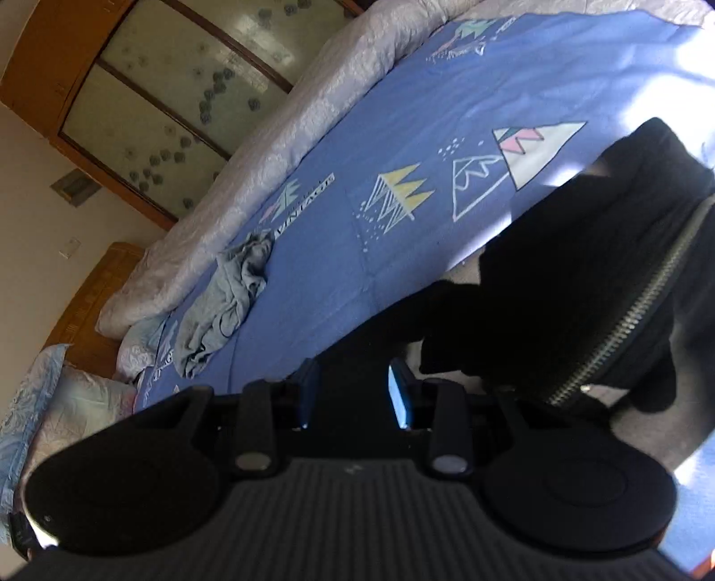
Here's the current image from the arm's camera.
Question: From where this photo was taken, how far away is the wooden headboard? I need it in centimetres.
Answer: 121.2 centimeters.

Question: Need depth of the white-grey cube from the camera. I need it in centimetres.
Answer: White-grey cube not found.

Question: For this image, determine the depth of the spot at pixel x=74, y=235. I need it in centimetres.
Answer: 140.1 centimeters.

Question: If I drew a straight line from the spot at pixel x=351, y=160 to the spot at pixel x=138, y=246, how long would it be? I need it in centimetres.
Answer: 166.4 centimeters.

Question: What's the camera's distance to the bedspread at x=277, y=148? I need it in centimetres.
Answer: 79.5 centimeters.

